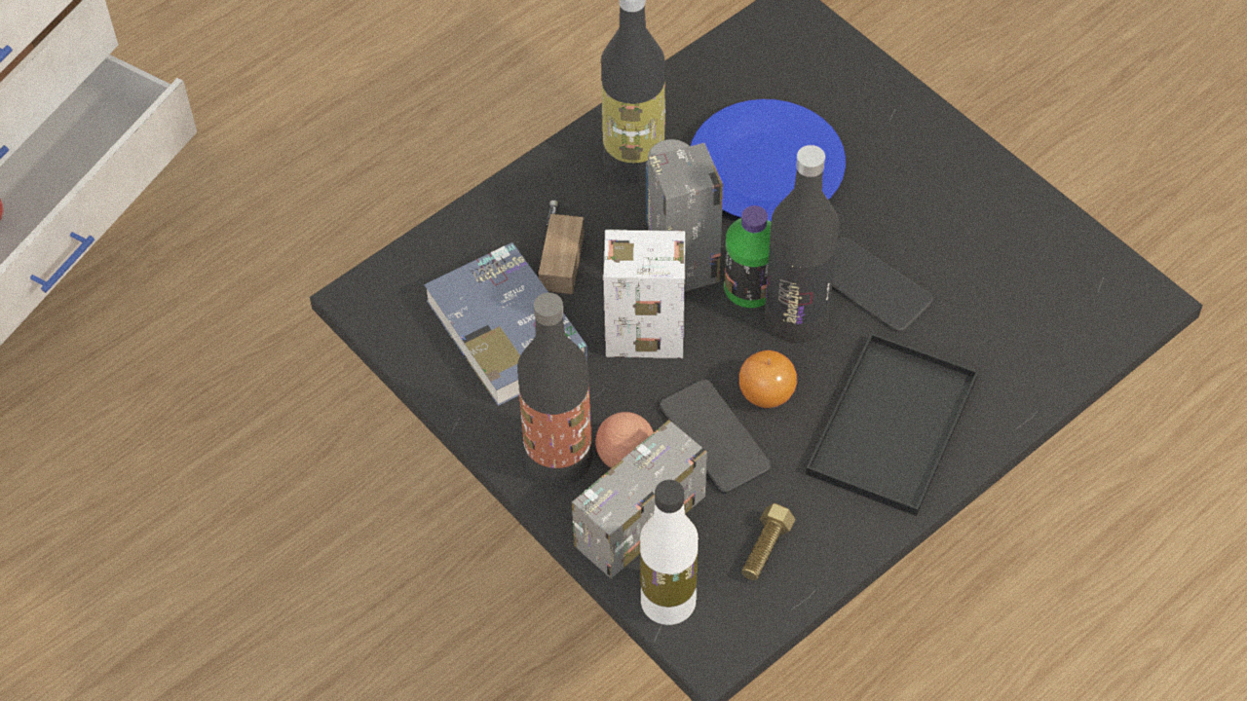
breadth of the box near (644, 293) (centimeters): 9
